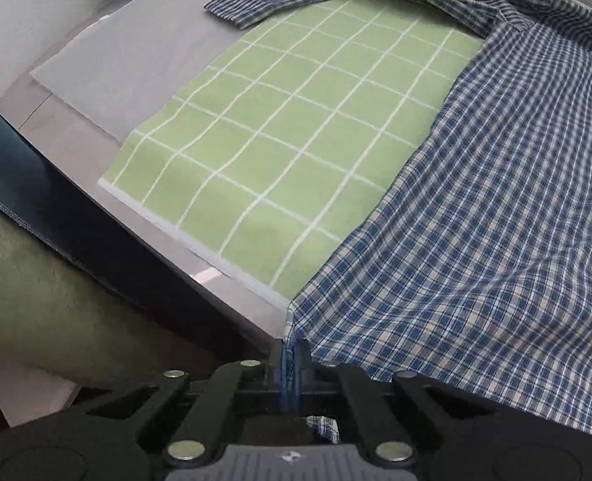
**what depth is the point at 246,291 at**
roughly 20.1 centimetres

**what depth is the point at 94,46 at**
roughly 34.2 centimetres

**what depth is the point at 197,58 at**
roughly 29.2 centimetres

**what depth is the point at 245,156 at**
roughly 23.5 centimetres

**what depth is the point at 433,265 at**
roughly 19.6 centimetres

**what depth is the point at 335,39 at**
roughly 27.8 centimetres

